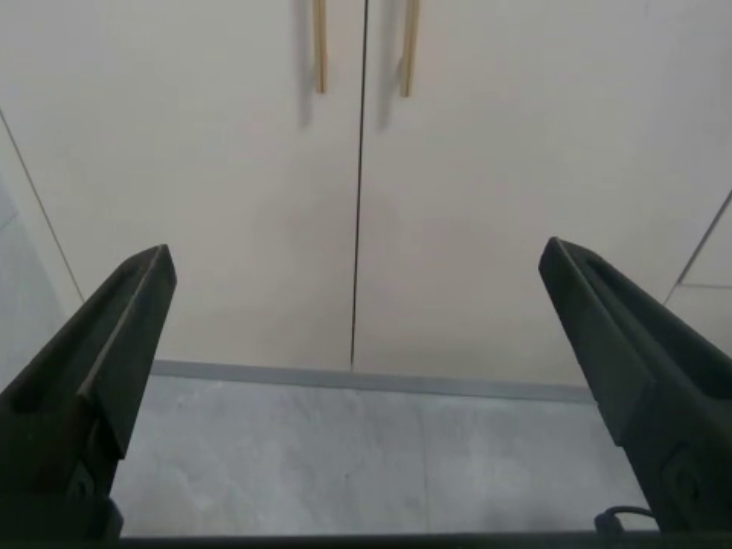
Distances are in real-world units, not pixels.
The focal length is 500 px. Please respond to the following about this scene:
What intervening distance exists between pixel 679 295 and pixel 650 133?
0.241 metres

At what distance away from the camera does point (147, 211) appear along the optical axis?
0.581 meters

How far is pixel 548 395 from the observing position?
0.864 meters

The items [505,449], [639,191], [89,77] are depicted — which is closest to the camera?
[89,77]

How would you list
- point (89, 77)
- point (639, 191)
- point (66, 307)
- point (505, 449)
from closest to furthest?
point (89, 77), point (639, 191), point (66, 307), point (505, 449)

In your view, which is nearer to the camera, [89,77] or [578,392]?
[89,77]

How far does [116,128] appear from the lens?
51.4 centimetres

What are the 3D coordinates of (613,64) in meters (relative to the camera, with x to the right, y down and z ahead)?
(0.224, -0.191, 0.466)

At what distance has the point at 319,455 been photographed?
771mm

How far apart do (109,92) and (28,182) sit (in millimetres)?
178

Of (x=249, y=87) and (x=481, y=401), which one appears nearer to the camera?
(x=249, y=87)

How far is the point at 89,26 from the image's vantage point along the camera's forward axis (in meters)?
0.448

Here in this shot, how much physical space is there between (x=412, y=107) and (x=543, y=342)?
38.7 centimetres

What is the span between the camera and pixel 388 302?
2.186ft

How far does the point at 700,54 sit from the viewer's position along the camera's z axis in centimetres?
45.8

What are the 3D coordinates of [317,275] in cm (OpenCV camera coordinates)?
(-6.5, 0.2, 63.9)

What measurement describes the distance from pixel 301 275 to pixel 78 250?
0.988ft

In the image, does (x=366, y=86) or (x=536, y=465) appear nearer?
(x=366, y=86)

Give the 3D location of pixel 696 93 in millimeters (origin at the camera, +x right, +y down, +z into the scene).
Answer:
(306, -168, 480)

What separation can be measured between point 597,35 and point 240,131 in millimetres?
349

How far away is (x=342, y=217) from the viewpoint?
581mm

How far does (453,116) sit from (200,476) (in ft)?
2.049

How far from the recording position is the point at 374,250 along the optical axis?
2.004 feet
